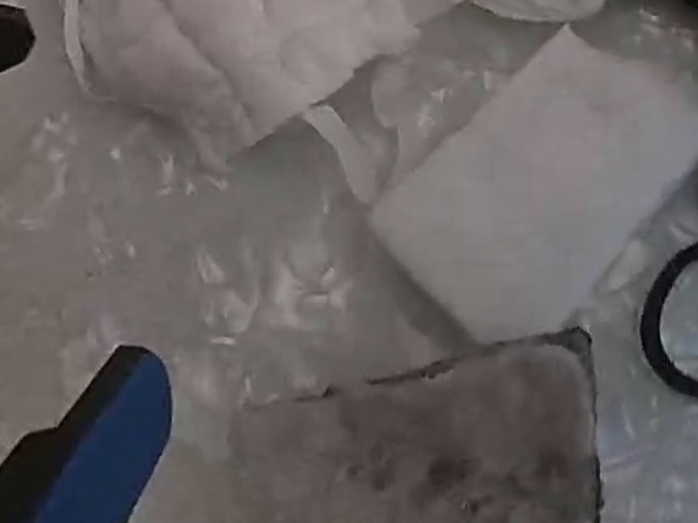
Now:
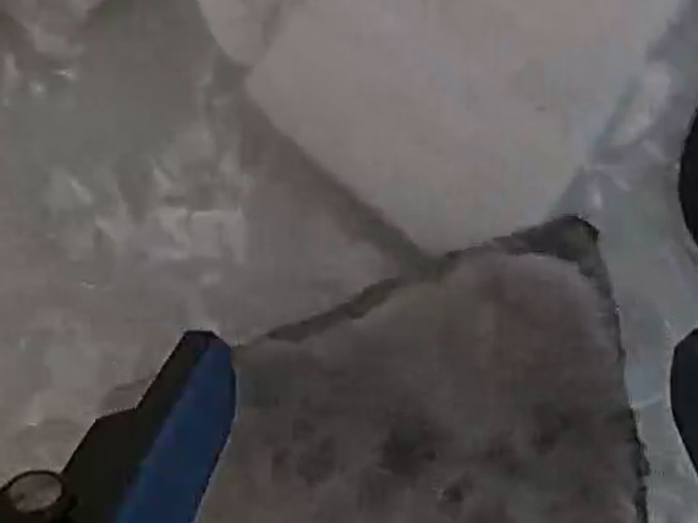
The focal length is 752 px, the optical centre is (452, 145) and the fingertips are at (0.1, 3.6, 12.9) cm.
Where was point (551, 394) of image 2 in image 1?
[551, 441]
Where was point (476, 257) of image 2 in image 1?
[512, 346]
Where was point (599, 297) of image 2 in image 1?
[588, 379]
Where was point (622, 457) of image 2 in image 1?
[588, 493]
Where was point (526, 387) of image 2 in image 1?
[535, 435]
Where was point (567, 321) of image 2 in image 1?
[568, 392]
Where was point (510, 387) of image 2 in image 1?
[525, 434]
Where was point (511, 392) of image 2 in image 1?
[525, 438]
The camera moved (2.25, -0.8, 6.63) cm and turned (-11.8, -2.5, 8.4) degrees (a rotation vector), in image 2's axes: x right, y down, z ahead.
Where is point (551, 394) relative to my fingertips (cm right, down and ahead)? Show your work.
Match in image 1: (551, 441)
Lens distortion: too large to triangulate
Depth by eye ≈ 11.5 cm
Right of the camera ≈ 1.6 cm
Down from the camera ≈ 4.0 cm
From the fingertips = (right, down, depth) - fingertips = (1.6, 4.0, 11.5) - (0.1, 3.6, 12.9) = (1.5, 0.4, -1.4) cm
Would closing now pinch that exact spot? yes
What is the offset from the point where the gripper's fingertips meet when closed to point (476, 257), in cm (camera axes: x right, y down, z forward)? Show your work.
Match in image 1: (512, 346)
Lens distortion: small
With the camera's turn undone = (512, 346) rotated by (11.8, 2.5, -8.4) degrees = (560, 175)
Shift in x = 560 - 476 = 84 px
Pixels from centre = 560 - 452 = 108 px
Depth = (focal length × move right - pixels from centre × move ahead) / shift = (752 × 2.25 - 108 × 6.63) / 84 = (1692 - 716.04) / 84 = 975.96 / 84 = 11.6 cm
Right of the camera = (x - centre x) × depth / focal length = (476 - 452) × 11.6 / 752 = 0.4 cm
Down from the camera = (y - centre y) × depth / focal length = (257 - 145) × 11.6 / 752 = 1.7 cm
From the fingertips = (right, down, depth) - fingertips = (0.4, 1.7, 11.6) - (0.1, 3.6, 12.9) = (0.3, -1.9, -1.3) cm
Would closing now pinch that exact spot? no
